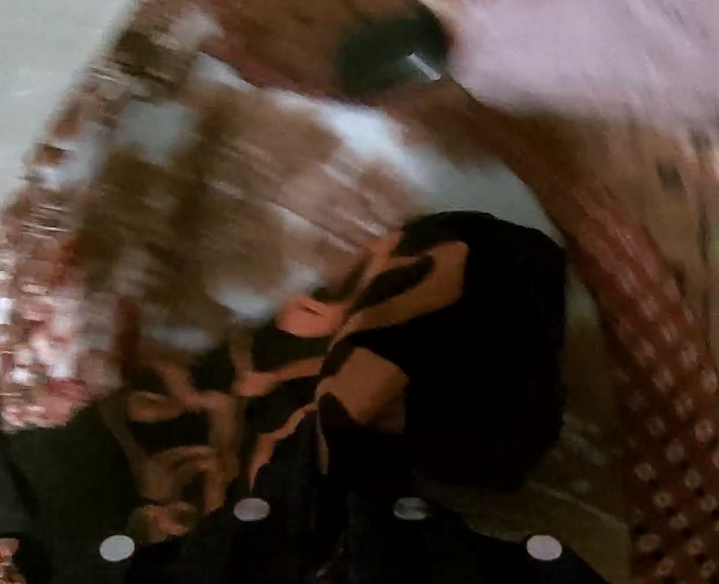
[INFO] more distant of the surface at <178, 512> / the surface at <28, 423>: The surface at <28, 423>.
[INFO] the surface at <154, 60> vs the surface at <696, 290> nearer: The surface at <696, 290>.
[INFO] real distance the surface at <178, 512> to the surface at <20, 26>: 599 mm.
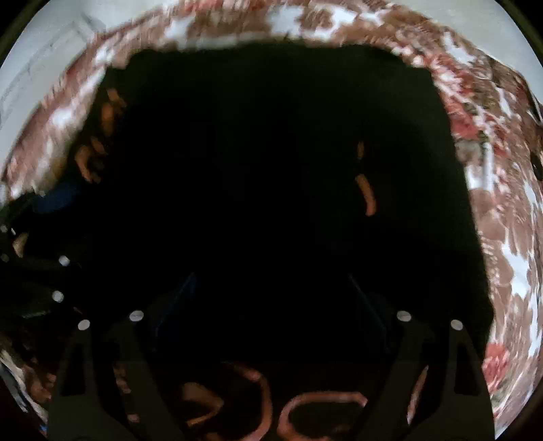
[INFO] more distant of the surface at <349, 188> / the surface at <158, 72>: The surface at <158, 72>.
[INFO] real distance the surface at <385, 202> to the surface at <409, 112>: 113 mm.
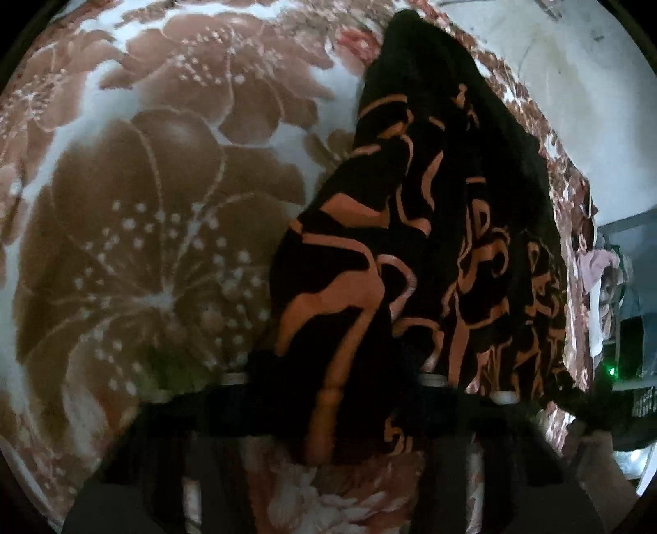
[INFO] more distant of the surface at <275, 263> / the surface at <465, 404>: The surface at <275, 263>.
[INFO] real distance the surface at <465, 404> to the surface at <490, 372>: 197 mm.
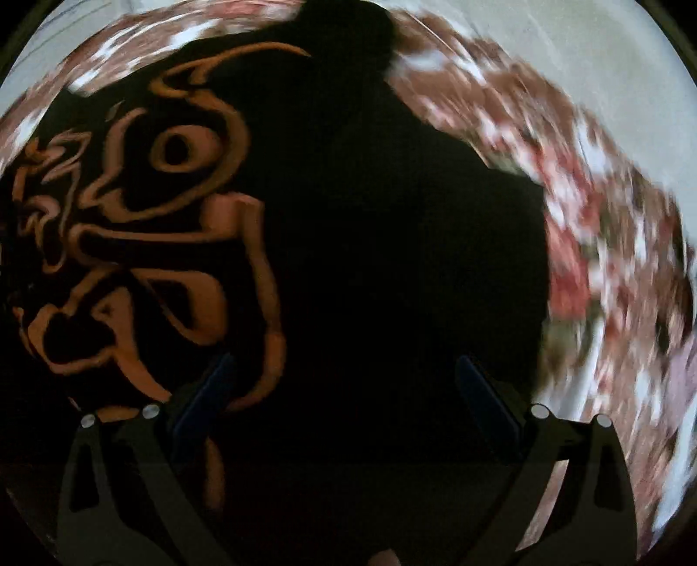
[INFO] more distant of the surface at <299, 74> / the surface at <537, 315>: The surface at <299, 74>.
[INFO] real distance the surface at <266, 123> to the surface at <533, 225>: 188 mm.
